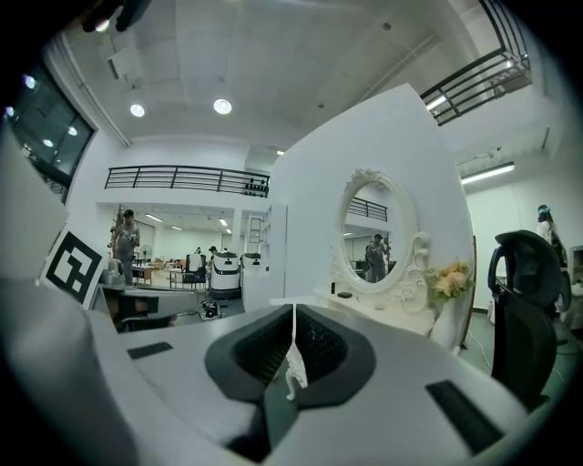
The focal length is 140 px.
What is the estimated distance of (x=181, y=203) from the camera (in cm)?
326.3

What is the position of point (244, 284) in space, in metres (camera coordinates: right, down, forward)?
(-0.711, 0.725, 1.869)

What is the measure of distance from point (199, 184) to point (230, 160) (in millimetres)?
1309

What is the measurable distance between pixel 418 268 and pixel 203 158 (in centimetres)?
544.3

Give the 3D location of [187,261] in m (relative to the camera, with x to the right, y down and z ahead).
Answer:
(-2.449, 0.622, 2.671)

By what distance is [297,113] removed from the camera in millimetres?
3662

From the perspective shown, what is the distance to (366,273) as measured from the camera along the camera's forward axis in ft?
2.274

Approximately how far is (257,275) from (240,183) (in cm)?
304.4

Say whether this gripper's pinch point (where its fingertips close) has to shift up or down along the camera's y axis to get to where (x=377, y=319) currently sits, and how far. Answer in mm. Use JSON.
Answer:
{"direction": "down", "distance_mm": 280}

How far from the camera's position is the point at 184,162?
3.480 meters

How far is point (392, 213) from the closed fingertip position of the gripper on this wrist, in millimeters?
690

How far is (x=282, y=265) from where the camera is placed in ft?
6.699

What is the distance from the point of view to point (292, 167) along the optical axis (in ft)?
7.030

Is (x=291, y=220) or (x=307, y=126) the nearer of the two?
(x=291, y=220)

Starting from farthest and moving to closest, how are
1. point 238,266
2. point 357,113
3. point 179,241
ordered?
point 179,241
point 238,266
point 357,113

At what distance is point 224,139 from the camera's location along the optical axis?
3.901m

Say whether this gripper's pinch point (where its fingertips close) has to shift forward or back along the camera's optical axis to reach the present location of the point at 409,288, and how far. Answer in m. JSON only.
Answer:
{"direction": "forward", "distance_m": 0.324}

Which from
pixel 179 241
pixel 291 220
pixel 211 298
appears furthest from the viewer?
pixel 179 241

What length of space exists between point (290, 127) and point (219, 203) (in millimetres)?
3551

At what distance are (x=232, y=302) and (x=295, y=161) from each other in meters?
2.960

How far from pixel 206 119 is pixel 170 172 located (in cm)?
207.6

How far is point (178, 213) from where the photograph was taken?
387.0 cm

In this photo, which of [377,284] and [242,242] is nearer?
[377,284]

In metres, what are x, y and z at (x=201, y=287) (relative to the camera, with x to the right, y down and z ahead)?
(-2.424, 1.389, 3.105)

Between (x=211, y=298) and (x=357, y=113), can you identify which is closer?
(x=357, y=113)

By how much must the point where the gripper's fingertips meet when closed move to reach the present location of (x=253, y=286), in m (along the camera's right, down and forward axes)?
(-0.575, 0.704, 1.791)

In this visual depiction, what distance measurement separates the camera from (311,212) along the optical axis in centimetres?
137.9
